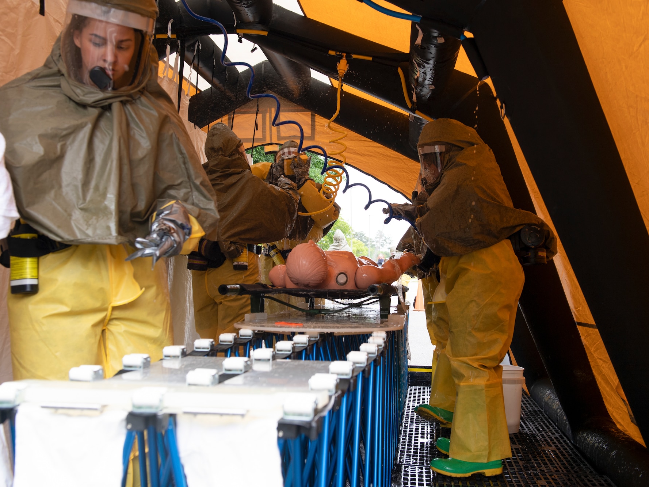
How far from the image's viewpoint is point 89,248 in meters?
1.78

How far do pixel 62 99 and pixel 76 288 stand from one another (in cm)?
63

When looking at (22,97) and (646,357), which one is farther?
(646,357)

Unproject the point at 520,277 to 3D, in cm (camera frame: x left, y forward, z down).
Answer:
(-106, 283, 19)

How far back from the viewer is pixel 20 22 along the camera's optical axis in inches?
100

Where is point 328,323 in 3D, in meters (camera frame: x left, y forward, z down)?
(-0.02, 2.65, 0.40)

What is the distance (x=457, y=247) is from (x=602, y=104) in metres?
0.97

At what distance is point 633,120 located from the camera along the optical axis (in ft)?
6.48

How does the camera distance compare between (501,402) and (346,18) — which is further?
(346,18)

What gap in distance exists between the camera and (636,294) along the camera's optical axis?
2.06 metres

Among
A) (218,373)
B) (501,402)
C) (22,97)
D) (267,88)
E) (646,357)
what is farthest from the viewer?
(267,88)

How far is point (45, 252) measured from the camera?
1.70 meters

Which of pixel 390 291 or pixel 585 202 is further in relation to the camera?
pixel 390 291

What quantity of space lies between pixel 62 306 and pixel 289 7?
4.08m

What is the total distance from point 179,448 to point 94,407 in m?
0.18

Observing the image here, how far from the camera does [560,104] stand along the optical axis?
206cm

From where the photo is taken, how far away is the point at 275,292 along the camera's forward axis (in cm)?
268

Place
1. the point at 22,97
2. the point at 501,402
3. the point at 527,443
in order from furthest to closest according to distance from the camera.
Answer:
the point at 527,443, the point at 501,402, the point at 22,97

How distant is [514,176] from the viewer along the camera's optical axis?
340cm

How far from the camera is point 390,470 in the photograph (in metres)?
2.44

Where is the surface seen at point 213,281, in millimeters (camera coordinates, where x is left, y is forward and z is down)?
(813, 3887, 281)

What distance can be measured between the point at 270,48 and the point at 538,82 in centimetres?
260

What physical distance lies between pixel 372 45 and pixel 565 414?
289 centimetres
